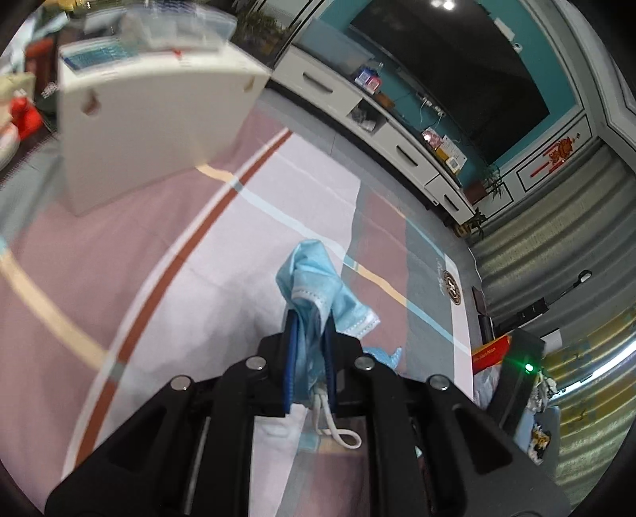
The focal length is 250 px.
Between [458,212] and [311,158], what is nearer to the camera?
[311,158]

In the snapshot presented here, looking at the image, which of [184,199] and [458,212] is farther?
[458,212]

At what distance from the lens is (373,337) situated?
260mm

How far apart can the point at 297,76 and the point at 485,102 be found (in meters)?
1.54

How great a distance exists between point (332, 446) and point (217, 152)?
320mm

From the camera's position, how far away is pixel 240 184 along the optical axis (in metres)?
0.25

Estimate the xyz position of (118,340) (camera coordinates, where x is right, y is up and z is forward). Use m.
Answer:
(-0.129, -0.057, 0.120)

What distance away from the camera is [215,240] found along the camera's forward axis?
0.671ft

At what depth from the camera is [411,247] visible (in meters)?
0.42

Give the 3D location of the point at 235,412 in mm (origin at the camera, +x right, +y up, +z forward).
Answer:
(-19, -40, 52)

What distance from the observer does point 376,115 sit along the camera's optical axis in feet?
4.96

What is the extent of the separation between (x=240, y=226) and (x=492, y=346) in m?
1.47

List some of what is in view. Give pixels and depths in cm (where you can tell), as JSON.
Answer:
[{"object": "green light", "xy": [529, 368]}, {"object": "crumpled light-blue face mask", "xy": [313, 278], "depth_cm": 13.3}]

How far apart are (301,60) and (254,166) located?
1523mm

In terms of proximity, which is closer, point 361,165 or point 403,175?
point 361,165

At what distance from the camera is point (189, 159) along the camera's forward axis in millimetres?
215

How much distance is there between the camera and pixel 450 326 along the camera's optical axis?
38.5cm

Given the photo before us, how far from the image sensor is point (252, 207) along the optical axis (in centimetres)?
24.6
